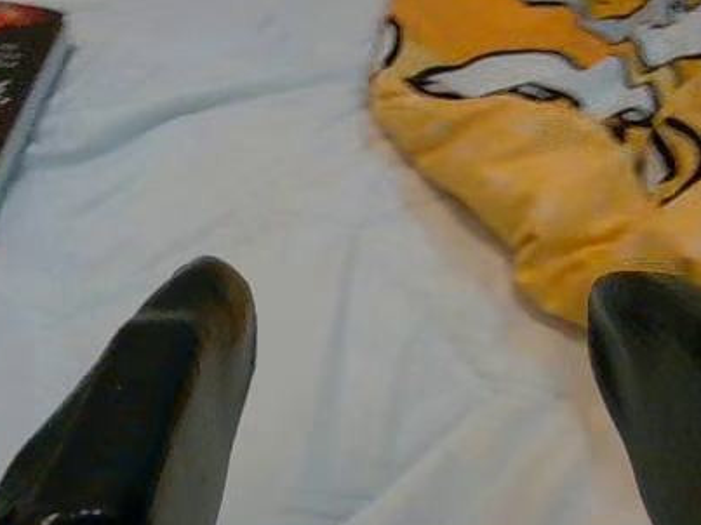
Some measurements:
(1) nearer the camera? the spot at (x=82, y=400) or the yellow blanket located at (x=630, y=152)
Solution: The spot at (x=82, y=400).
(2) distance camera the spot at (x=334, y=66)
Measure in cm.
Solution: Roughly 37.3 centimetres.
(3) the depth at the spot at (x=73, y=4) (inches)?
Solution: Roughly 15.1 inches.
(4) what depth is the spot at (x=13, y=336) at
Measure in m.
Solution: Roughly 0.230 metres.
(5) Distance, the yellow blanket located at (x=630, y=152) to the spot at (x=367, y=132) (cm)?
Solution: Roughly 11.7 centimetres.
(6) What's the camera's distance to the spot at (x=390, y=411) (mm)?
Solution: Roughly 230 millimetres.
